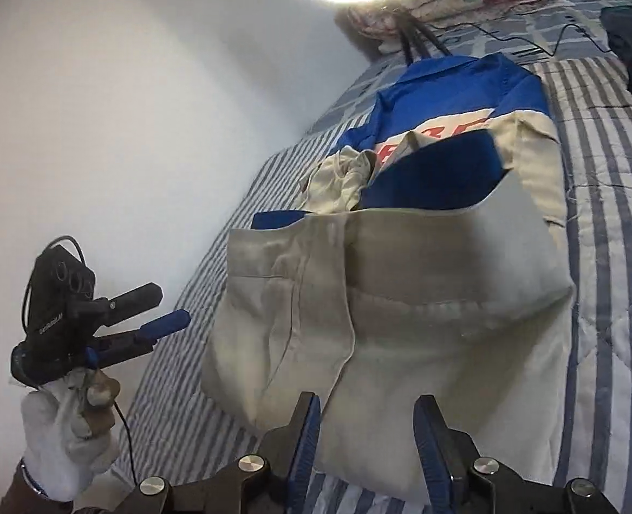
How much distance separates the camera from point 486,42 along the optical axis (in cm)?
60.1

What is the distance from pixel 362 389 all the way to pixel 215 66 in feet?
2.55

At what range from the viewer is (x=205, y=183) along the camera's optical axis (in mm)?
669

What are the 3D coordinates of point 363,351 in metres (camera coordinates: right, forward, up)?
(0.029, 0.199, -0.058)

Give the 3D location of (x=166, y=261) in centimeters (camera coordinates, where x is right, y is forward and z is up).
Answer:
(-28.9, 60.3, 0.1)

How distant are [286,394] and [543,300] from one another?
0.17 m

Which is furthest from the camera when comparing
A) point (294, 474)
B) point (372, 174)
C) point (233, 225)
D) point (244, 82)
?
point (244, 82)

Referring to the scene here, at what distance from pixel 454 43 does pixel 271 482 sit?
3.180ft

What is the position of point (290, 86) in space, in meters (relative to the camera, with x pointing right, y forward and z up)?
(-0.082, 0.827, 0.465)

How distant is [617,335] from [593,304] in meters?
0.03

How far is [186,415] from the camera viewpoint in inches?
13.89

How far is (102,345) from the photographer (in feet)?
0.88

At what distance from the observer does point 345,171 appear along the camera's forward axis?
0.39 metres

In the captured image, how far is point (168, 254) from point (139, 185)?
0.15 meters

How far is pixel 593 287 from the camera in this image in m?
0.15

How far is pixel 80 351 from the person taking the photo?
0.23m

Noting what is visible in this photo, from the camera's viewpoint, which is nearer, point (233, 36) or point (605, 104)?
point (605, 104)

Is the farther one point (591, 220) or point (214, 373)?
point (214, 373)

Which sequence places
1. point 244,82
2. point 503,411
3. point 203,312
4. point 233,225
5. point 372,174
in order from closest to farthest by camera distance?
point 503,411, point 372,174, point 203,312, point 233,225, point 244,82

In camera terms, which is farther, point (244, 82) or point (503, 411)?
point (244, 82)

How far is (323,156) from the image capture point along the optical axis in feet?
1.88

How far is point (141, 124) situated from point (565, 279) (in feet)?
2.31

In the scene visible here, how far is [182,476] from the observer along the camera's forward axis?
0.948ft
